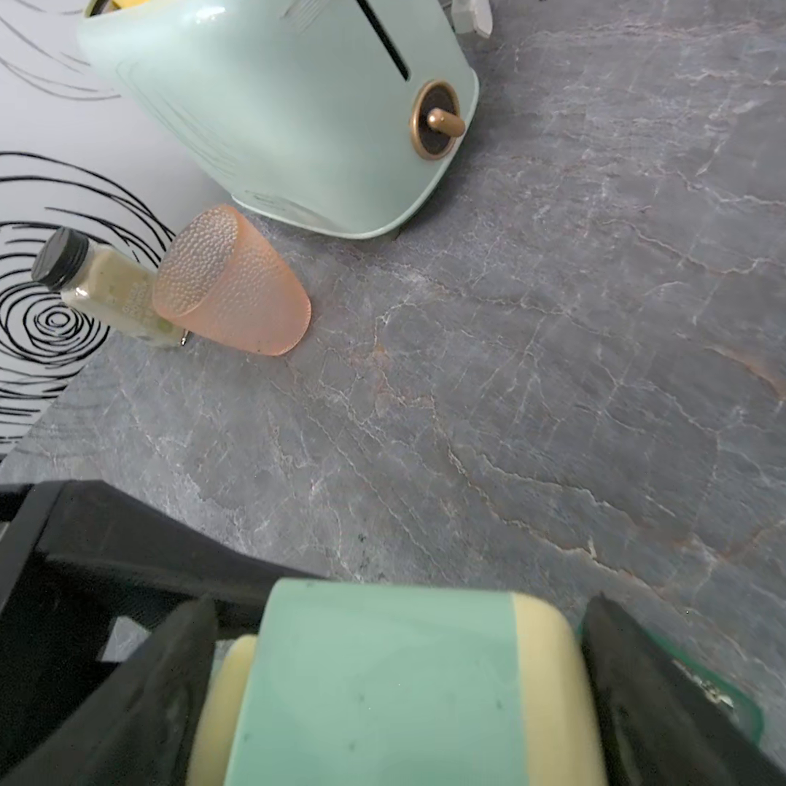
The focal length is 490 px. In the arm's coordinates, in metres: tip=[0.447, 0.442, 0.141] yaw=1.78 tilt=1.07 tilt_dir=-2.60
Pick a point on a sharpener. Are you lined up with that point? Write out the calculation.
Sharpener: at (378, 699)
Going straight down, the gripper lands at: (400, 625)
Error right in the picture ≈ 0.002 m
Error up in the picture ≈ -0.011 m
Picture right, in the arm's axes = (cos(yaw), sin(yaw)) = (cos(1.78), sin(1.78)) = (-0.208, 0.978)
Picture up, in the arm's axes = (-sin(yaw), cos(yaw)) = (-0.978, -0.208)
Move = error right · picture right + error up · picture up = 0.002 · (-0.208, 0.978) + (-0.011) · (-0.978, -0.208) = (0.010, 0.004) m
Target = tip + move = (0.447, 0.442) + (0.010, 0.004) = (0.457, 0.446) m
Length of the move = √(0.010² + 0.004²) = 0.011 m
Lined up (within 0.02 m)? 0.011 < 0.02, so yes
